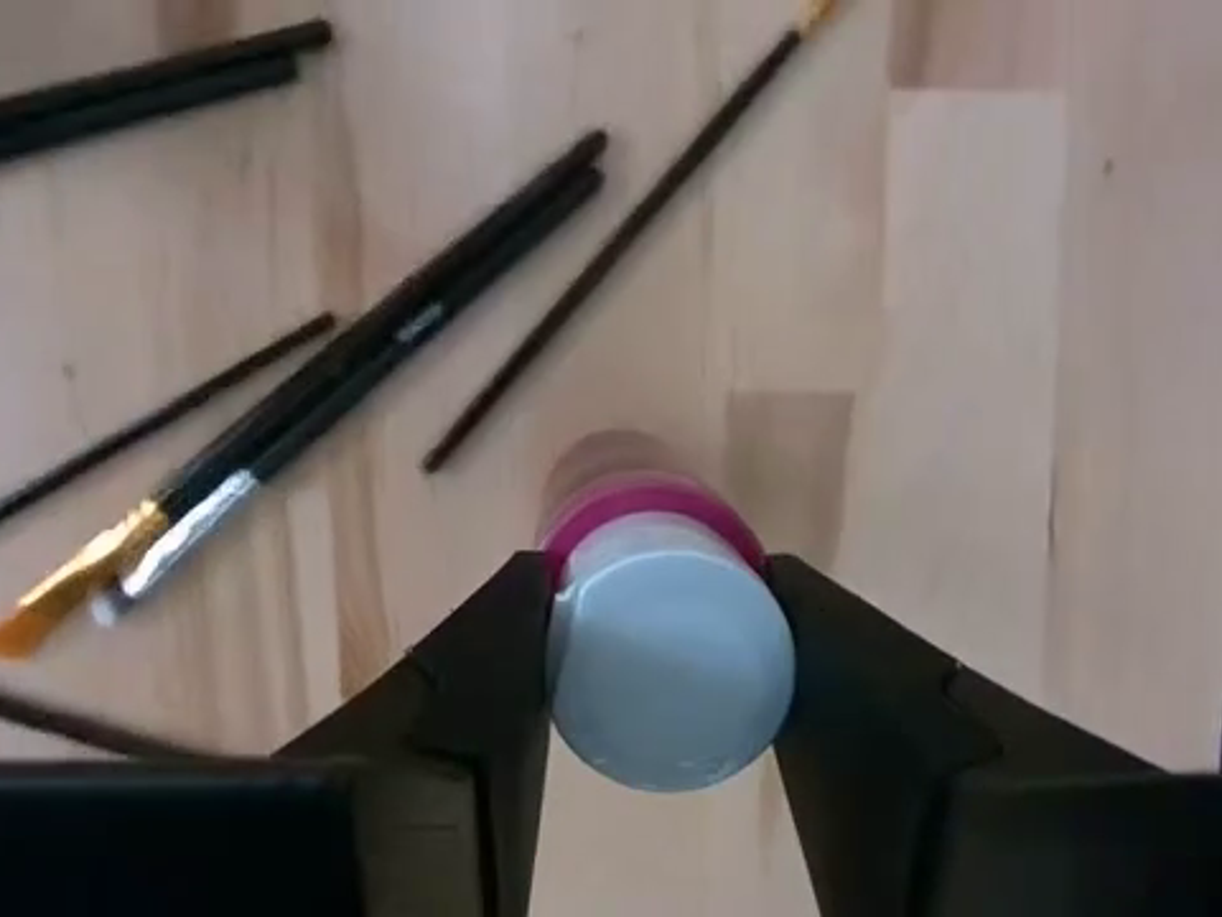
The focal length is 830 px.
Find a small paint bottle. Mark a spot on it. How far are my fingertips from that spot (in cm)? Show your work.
Where the fingertips would meet: pixel (657, 609), depth ≈ 11.0 cm
Small paint bottle: pixel (668, 638), depth ≈ 8.4 cm
Ahead = object depth - fingertip depth = 8.4 - 11.0 = -2.6 cm
Right of the fingertips ≈ -0.1 cm
Down from the fingertips ≈ -0.2 cm
Distance = sqrt(ahead^2 + right^2 + down^2) = sqrt((-2.6)^2 + (-0.1)^2 + (-0.2)^2) = 2.6 cm
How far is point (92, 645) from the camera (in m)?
0.19
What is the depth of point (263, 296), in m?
0.19
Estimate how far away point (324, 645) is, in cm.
19.8
